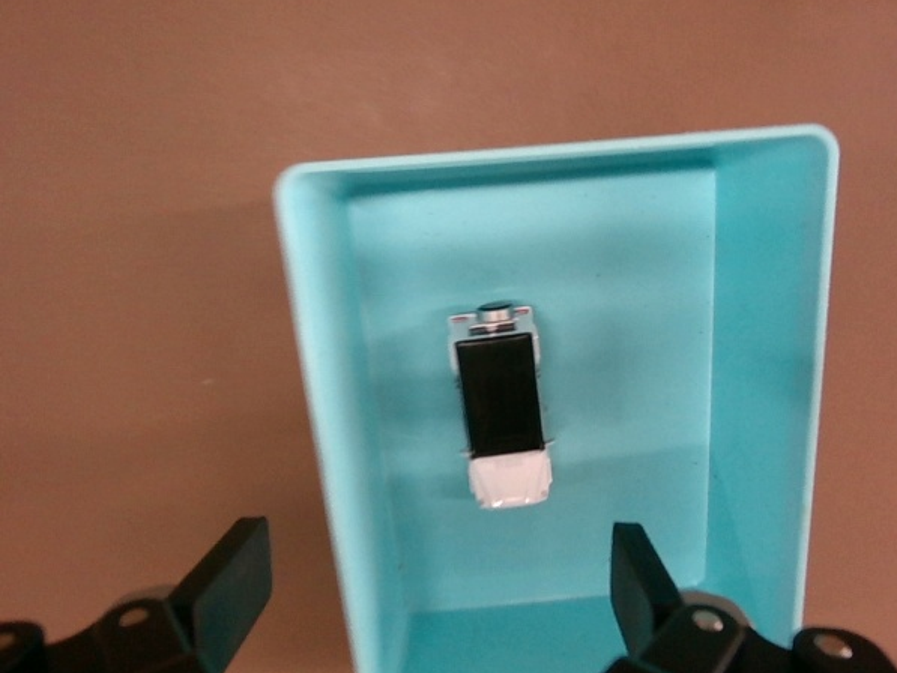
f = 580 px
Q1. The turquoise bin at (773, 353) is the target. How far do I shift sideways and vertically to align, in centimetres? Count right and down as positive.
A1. [16.2, -2.9]

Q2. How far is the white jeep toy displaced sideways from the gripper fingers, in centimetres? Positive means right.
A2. 2.3

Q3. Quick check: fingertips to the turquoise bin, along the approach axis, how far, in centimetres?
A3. 13.9

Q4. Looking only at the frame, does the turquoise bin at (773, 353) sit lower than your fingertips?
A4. no

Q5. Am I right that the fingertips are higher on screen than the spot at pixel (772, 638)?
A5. yes

